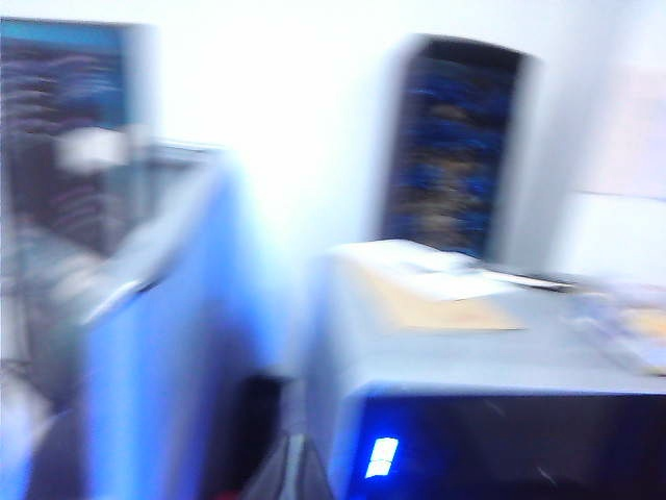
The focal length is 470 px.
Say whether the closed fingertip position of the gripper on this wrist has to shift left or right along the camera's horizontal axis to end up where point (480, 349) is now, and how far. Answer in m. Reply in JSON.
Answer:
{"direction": "right", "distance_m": 0.144}

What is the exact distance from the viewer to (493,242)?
880 millimetres

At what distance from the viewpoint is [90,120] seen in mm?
799

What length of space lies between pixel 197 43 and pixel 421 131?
0.418 metres

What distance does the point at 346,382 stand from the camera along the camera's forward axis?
15.18 inches

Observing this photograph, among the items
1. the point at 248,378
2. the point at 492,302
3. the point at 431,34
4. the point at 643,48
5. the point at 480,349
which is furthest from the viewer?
the point at 248,378

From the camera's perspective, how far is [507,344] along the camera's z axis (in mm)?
479

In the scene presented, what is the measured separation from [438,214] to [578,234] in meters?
0.247

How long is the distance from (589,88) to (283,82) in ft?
1.719

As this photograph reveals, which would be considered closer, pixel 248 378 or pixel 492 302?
pixel 492 302

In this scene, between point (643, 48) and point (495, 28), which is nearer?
point (643, 48)

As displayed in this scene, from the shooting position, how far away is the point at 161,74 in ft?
2.692

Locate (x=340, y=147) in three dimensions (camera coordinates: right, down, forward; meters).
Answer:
(-0.002, -0.200, 0.908)

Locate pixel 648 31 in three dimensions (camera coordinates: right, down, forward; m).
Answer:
(0.485, -0.347, 0.745)

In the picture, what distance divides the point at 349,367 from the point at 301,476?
322 mm

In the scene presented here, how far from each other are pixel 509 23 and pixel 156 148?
2.248 feet

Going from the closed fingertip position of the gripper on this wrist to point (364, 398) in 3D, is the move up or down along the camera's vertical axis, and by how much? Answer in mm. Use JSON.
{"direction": "down", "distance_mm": 80}

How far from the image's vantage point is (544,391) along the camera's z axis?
41.1 cm

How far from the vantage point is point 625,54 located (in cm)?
75.1

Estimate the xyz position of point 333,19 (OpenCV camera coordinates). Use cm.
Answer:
(-1.5, -41.0, 84.0)

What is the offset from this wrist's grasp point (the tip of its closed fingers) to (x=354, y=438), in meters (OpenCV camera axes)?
(0.020, 0.116, 0.296)

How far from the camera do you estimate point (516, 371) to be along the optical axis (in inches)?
17.06

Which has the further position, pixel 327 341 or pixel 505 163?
pixel 505 163

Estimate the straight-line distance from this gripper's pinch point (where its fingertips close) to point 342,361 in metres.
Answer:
0.318

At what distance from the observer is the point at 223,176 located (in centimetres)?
83.9

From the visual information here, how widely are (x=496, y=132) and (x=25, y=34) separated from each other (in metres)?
0.809

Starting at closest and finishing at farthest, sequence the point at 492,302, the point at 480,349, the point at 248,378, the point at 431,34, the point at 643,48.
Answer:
the point at 480,349 → the point at 492,302 → the point at 643,48 → the point at 431,34 → the point at 248,378
